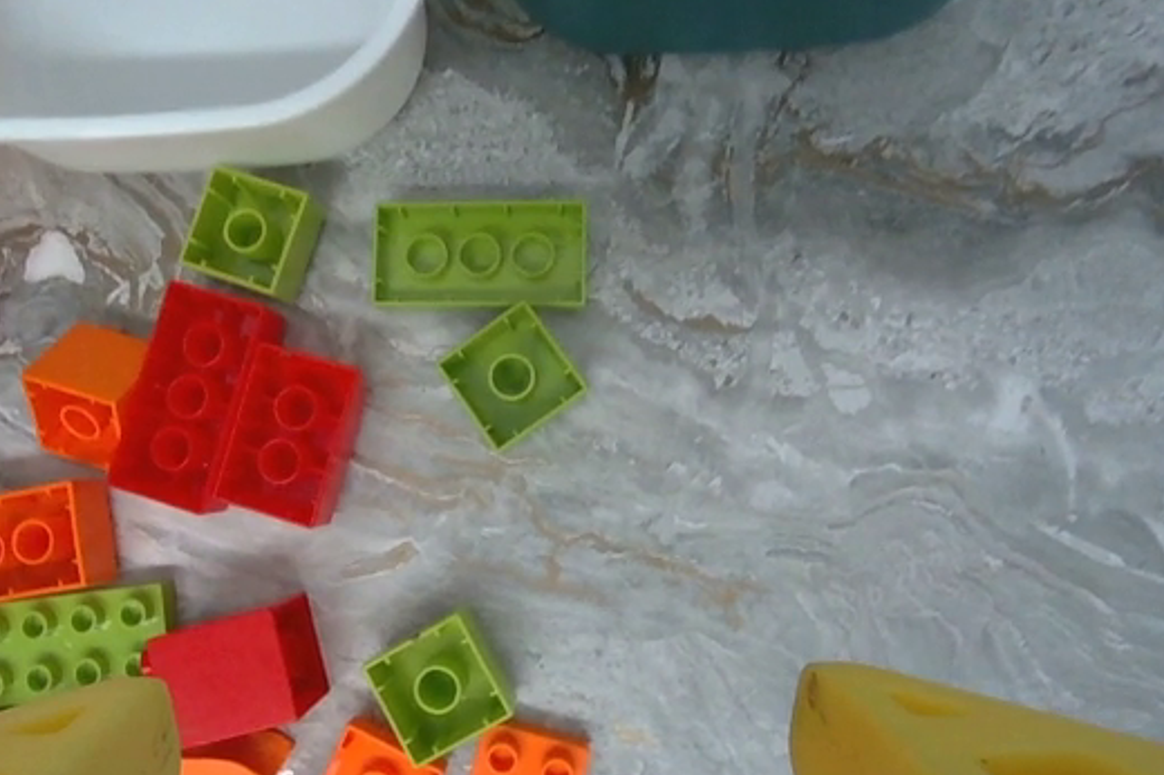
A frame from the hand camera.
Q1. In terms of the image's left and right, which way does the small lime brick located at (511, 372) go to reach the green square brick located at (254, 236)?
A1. left

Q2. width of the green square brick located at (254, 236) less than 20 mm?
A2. no

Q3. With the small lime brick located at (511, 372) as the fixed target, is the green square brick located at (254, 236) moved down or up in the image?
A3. down

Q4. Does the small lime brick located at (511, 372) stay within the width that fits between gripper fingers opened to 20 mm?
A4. no

